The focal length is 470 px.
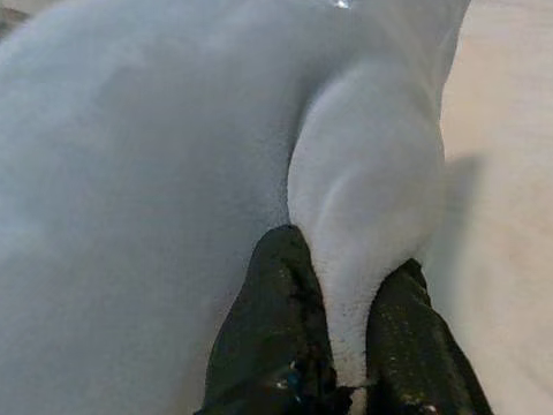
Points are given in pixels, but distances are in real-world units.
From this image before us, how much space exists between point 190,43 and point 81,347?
0.086 m

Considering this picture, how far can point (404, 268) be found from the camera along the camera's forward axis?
7.6 cm

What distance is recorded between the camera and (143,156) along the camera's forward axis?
107 mm

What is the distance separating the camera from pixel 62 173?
0.102 meters

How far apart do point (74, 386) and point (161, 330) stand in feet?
0.053

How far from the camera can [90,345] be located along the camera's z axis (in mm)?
81

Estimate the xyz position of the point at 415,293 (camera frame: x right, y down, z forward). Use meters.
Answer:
(0.021, 0.013, 0.070)

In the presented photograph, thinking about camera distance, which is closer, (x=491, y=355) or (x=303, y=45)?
(x=303, y=45)

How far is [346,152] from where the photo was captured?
3.64 inches

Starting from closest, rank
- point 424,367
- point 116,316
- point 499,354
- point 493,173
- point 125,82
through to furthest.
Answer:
point 424,367 < point 116,316 < point 125,82 < point 499,354 < point 493,173

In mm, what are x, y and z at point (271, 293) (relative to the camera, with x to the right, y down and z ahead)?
(-1, 13, 68)

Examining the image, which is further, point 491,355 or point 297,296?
point 491,355

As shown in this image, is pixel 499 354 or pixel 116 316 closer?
pixel 116 316

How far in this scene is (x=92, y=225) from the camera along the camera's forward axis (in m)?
0.095

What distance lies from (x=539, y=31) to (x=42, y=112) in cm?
63.9

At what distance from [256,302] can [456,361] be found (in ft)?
0.094

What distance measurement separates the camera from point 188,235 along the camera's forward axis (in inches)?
3.82

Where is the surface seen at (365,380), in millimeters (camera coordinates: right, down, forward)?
(12, 24, 64)

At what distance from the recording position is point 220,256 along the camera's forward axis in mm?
96

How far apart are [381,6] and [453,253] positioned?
0.231 meters

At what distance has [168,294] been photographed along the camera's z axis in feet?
0.291

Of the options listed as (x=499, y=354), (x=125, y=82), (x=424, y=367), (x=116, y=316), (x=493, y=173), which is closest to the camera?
(x=424, y=367)

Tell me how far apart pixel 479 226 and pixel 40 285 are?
33.5 centimetres
